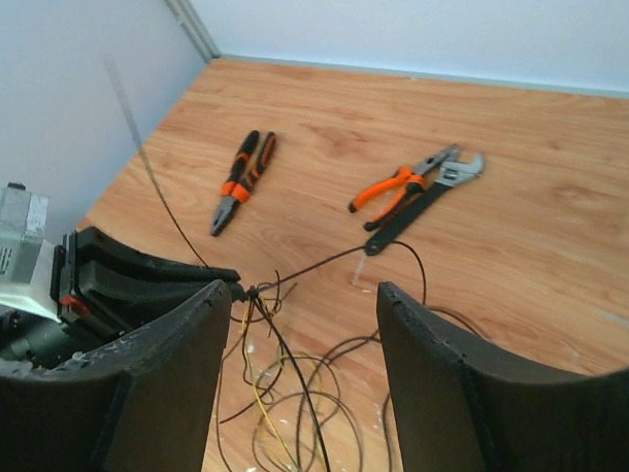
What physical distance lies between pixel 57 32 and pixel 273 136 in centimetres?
41.7

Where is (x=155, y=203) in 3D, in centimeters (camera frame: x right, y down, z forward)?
(-28.1, -5.7, 70.1)

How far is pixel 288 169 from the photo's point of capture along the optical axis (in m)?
0.628

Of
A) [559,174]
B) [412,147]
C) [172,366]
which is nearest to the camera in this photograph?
[172,366]

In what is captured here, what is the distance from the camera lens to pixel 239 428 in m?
0.448

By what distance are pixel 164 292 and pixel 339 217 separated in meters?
0.307

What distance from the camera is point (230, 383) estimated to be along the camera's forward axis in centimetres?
47.9

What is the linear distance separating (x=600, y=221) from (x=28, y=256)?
0.509 m

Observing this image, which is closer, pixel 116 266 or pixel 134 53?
pixel 116 266

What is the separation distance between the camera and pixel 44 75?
672 millimetres

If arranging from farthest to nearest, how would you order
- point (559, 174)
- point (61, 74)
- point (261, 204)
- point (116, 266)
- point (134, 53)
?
point (134, 53) > point (61, 74) > point (261, 204) > point (559, 174) > point (116, 266)

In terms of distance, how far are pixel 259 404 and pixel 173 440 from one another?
0.395 metres

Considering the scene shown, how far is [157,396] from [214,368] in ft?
0.159

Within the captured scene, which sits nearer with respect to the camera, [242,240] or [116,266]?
[116,266]

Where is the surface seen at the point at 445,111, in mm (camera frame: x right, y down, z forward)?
(188, -178, 578)

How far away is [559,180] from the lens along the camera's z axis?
18.38 inches

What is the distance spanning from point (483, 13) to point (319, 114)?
272 mm

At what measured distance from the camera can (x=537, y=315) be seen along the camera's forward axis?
1.324 feet

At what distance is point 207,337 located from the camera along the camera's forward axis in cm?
11.6

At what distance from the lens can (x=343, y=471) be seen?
0.391 m

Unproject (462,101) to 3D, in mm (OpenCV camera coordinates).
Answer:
(212, -193, 577)

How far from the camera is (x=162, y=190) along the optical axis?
71.2 cm

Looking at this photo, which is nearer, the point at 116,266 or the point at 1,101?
the point at 116,266
